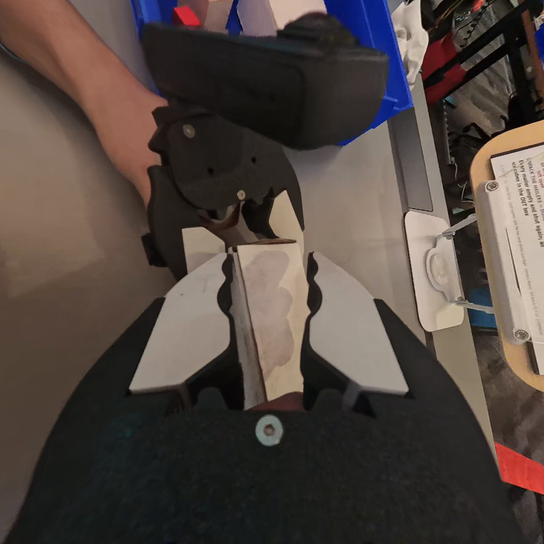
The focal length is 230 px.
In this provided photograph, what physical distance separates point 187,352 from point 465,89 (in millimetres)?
4101

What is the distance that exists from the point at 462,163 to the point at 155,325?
311.7 centimetres

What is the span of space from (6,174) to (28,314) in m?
0.106

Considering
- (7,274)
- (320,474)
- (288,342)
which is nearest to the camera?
(320,474)

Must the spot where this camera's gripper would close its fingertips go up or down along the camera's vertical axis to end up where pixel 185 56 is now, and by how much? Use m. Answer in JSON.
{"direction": "up", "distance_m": 0.072}

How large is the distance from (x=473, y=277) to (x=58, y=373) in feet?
8.210

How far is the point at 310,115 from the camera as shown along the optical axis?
2.46 inches

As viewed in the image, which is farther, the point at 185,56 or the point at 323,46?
the point at 185,56

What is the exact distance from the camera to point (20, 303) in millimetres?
166

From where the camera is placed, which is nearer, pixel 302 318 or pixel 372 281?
pixel 302 318

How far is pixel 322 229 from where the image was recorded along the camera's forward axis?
1.064ft

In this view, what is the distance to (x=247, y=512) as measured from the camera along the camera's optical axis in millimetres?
39

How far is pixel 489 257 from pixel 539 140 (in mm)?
156

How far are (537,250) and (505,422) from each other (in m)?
2.657

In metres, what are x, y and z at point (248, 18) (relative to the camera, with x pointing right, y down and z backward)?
(-0.028, -0.309, -0.279)

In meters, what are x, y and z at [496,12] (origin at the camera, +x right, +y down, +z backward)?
(3.042, -3.514, -3.092)

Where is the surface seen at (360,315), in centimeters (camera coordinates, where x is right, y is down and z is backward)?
(3.3, 1.6, -8.4)

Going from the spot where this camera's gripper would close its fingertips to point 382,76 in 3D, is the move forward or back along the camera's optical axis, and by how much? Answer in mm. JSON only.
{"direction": "back", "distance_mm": 73}

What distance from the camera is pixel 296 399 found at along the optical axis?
112 millimetres

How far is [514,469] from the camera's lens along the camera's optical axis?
122.7 cm

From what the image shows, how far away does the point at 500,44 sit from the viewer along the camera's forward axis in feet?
9.218

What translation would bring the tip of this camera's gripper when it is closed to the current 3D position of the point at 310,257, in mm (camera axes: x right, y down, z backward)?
(21, 2, 22)

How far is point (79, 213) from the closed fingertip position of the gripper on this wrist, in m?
0.171

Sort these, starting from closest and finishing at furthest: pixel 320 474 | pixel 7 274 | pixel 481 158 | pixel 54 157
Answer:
pixel 320 474 < pixel 7 274 < pixel 54 157 < pixel 481 158

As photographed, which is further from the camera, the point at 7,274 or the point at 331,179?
the point at 331,179

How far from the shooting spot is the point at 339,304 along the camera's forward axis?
0.291ft

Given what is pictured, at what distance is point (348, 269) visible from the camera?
0.337m
